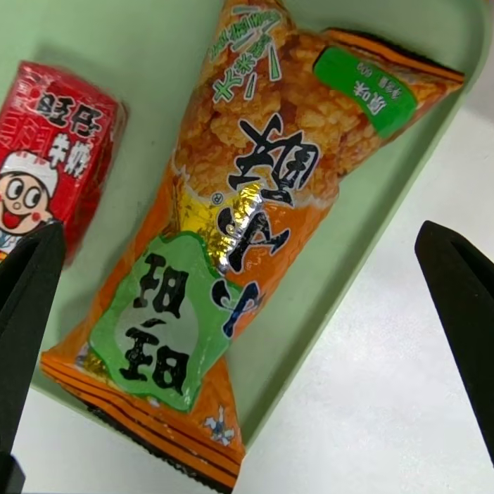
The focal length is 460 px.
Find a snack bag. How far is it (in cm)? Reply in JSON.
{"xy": [307, 97], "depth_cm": 15.9}
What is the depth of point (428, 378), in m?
0.228
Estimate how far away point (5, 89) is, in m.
0.225
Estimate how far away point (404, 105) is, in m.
0.162
